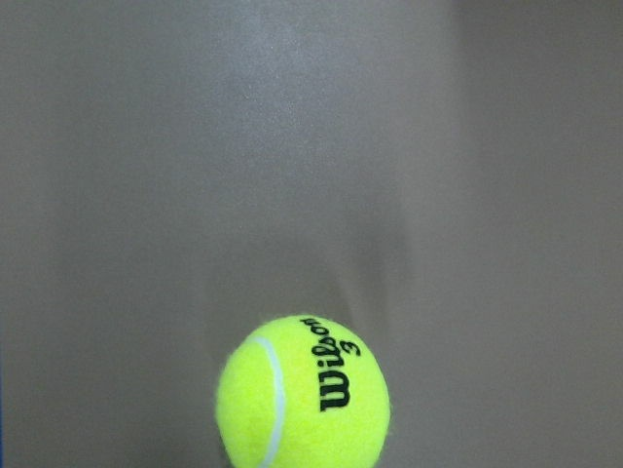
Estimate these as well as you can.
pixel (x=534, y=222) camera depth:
24.4 cm
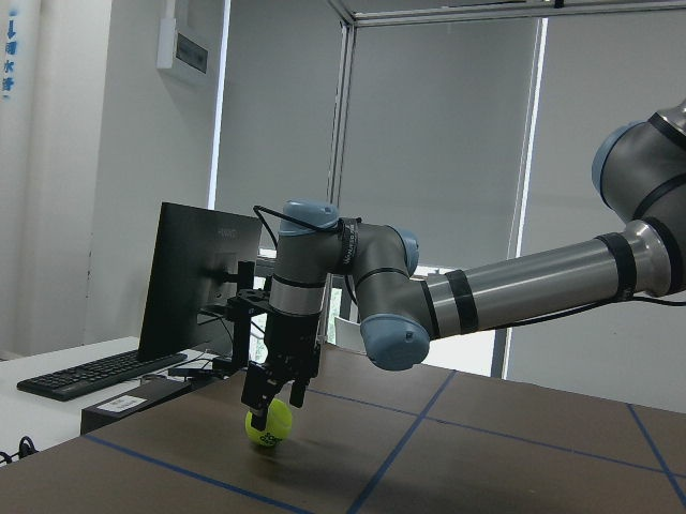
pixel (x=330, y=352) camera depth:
132.1 cm
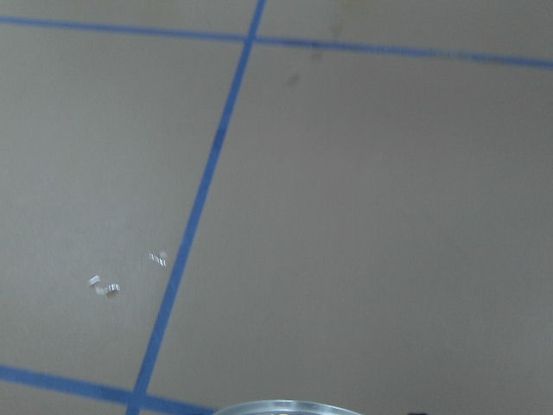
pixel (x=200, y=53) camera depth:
49.3 cm
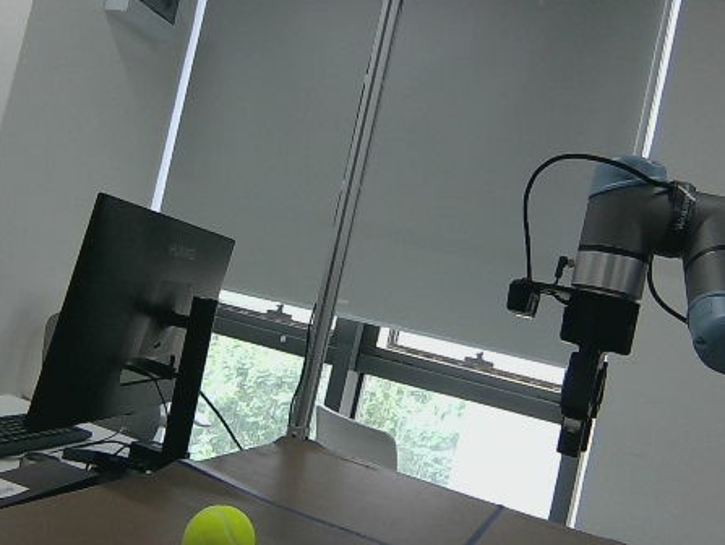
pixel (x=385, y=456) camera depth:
206.7 cm
